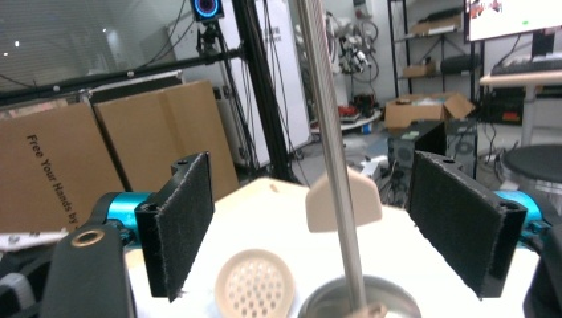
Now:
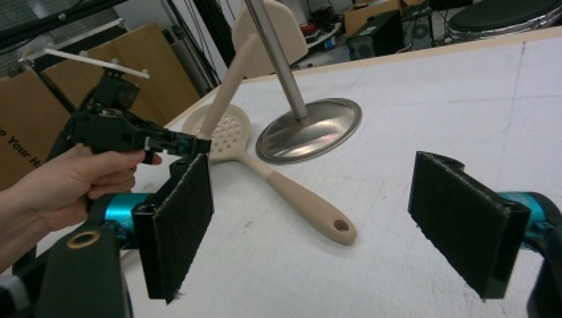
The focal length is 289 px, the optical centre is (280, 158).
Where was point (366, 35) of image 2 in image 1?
[408, 140]
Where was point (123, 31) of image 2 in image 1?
[179, 81]
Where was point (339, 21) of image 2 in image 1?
[380, 110]
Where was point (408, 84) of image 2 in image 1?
[492, 304]
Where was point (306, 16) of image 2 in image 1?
[348, 98]
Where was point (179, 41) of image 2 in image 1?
[225, 100]
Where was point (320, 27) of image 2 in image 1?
[359, 111]
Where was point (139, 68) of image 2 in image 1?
[183, 117]
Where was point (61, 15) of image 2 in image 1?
[130, 72]
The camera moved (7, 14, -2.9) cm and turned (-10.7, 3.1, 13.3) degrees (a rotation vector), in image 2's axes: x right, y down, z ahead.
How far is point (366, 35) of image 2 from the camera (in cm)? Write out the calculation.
In image 1: (408, 140)
Lens distortion: small
Without the rotation = (408, 140) rotated by (10.7, -3.1, -13.3) degrees = (380, 58)
Shift in y = 58 − 35 = 23 px
Pixels from centre = 58 − 158 = -100 px
Depth = (focal length × move down − pixels from centre × move ahead) / shift = (289 × 14 − (-100) × (-2.9)) / 23 = (4046 − 290) / 23 = 3756 / 23 = 163.3 cm
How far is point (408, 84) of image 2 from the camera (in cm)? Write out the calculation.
In image 1: (492, 304)
Lens distortion: small
Without the rotation = (492, 304) rotated by (10.7, -3.1, -13.3) degrees = (477, 193)
Shift in y = 193 − 84 = 109 px
Pixels from centre = 193 − 158 = 35 px
Depth = (focal length × move down − pixels from centre × move ahead) / shift = (289 × 14 − 35 × (-2.9)) / 109 = (4046 − (-101.5)) / 109 = 4147.5 / 109 = 38.1 cm
